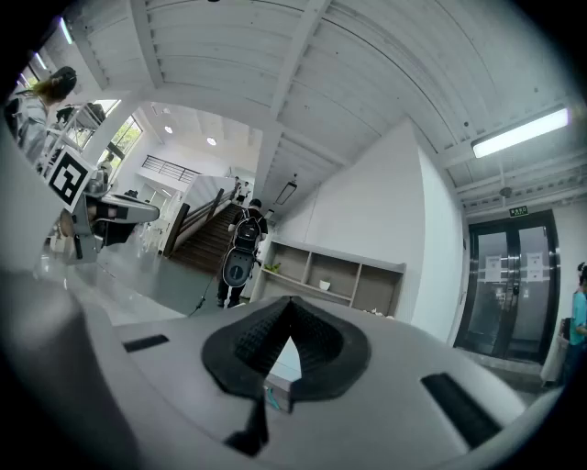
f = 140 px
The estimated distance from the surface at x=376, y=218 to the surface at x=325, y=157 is 153 cm.
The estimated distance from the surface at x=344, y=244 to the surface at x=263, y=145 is 190 cm.
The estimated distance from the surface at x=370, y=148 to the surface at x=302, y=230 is 192 cm.
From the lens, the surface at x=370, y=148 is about 155 cm away.
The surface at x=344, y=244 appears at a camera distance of 144 cm.
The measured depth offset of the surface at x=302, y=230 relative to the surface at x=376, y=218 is 173 cm.
